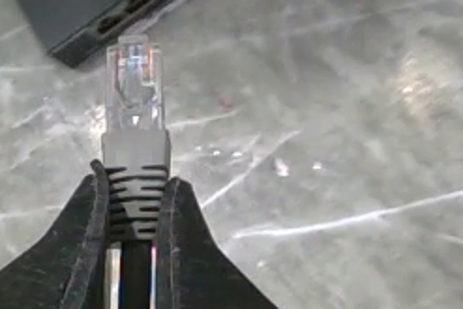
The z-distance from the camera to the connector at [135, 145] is 15cm.
